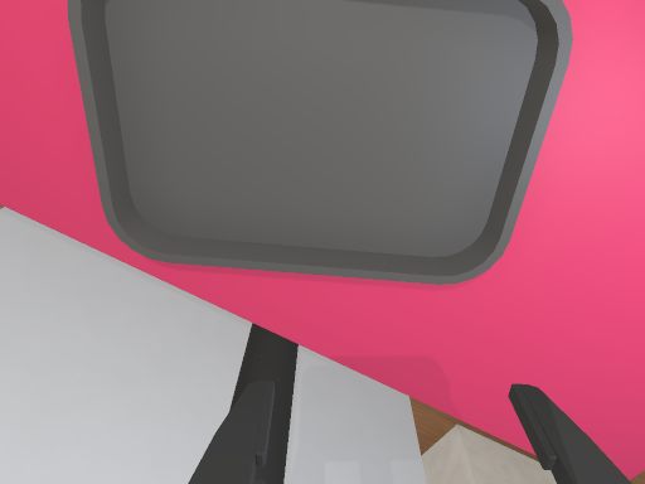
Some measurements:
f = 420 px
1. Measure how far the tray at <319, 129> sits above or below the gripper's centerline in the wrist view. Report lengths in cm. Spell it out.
up: two centimetres
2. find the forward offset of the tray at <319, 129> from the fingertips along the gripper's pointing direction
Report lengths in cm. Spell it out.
twenty-three centimetres
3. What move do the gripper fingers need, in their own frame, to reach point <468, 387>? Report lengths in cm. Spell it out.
right: thirteen centimetres / down: twenty-five centimetres / forward: twenty-two centimetres
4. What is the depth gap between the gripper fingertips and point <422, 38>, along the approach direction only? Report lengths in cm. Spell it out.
twenty-three centimetres
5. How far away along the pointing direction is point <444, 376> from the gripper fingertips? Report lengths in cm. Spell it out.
twenty-two centimetres
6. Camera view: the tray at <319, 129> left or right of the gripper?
left
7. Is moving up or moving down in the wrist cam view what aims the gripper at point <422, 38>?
up
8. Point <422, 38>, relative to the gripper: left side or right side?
right
